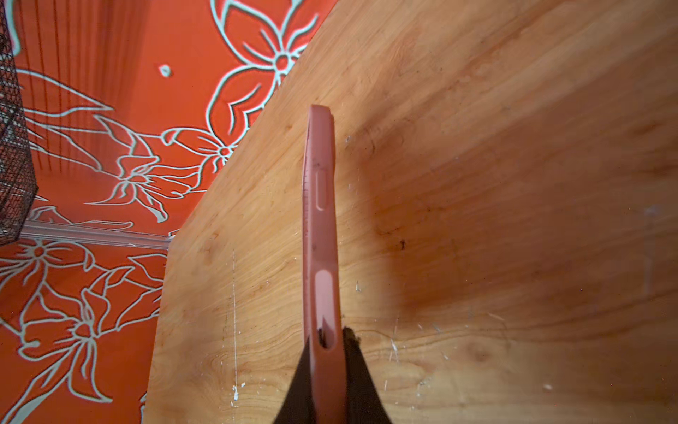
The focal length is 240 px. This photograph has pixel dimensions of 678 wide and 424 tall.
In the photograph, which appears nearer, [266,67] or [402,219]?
[402,219]

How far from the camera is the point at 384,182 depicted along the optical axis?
0.572 ft

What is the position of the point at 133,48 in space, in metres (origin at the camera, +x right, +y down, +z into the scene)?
(-0.271, -0.201, 0.325)

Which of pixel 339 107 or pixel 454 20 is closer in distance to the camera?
pixel 454 20

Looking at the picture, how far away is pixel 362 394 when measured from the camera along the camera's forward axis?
0.06 metres

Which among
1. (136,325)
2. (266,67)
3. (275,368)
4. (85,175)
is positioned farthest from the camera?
(136,325)

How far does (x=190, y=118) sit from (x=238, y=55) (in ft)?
0.51

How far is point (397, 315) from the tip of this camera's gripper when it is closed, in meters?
0.07

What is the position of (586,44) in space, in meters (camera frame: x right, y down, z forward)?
(0.113, -0.067, 0.106)

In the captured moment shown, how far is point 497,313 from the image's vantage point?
0.364 ft

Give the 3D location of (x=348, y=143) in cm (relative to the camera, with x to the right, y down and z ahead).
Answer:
(1.5, -5.2, 21.4)

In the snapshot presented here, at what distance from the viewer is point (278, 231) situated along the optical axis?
0.28 m

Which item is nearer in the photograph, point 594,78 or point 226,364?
point 594,78

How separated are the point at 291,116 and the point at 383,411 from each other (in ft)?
0.98

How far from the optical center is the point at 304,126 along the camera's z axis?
0.914 feet

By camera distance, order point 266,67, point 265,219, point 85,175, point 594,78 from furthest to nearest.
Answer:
point 85,175
point 266,67
point 265,219
point 594,78

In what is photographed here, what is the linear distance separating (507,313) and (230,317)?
1.077 ft

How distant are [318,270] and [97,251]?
93.8 cm

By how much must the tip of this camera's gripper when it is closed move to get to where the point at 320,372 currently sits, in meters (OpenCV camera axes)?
(-0.002, -0.007, -0.029)

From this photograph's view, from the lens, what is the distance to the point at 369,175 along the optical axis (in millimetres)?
187

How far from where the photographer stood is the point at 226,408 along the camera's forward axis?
0.937 ft

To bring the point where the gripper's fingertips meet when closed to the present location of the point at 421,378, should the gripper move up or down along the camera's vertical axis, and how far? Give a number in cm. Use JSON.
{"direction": "down", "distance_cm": 3.8}

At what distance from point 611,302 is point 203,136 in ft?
1.80

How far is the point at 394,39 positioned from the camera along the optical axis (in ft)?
0.64

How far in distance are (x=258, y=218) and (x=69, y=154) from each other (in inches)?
17.75

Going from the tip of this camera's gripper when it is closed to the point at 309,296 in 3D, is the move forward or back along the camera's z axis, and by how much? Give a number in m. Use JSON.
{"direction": "back", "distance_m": 0.020}

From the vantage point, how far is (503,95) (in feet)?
0.42
